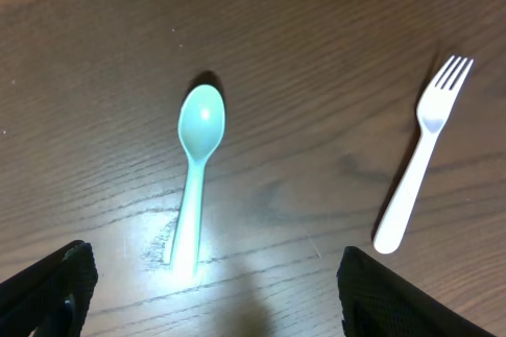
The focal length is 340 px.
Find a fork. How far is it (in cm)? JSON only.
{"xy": [440, 93], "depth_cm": 24.2}
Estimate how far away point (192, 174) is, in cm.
25.2
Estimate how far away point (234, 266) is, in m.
0.282
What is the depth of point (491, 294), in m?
0.296
